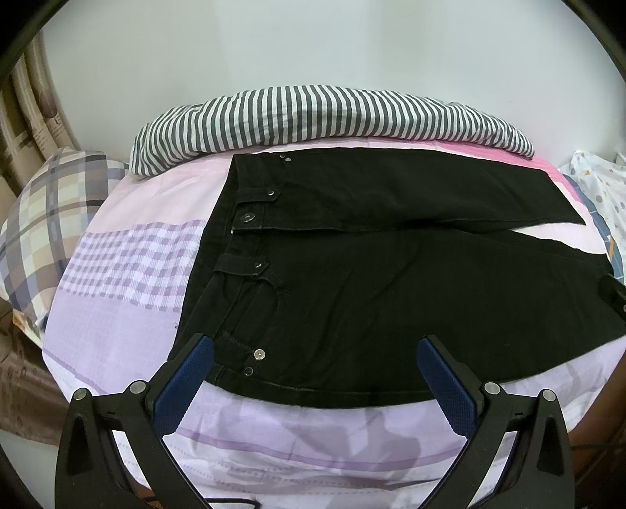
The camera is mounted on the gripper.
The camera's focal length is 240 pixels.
(1) is the camera less than 0.06 metres away from the spot at pixel column 392, row 459
Yes or no?
Solution: no
(2) Can you estimate how far the spot at pixel column 235, row 399 is from the spot at pixel column 176, row 266? No need to be exact.
Solution: I get 0.18 metres.
(3) If you stretched a string from the spot at pixel column 115, row 198 straight to the spot at pixel column 274, row 116, how long would it be? No need to be exact.
Solution: approx 0.40 metres
(4) 0.28 metres: is the spot at pixel column 235, row 399 farther than that from the camera? Yes or no?
Solution: no
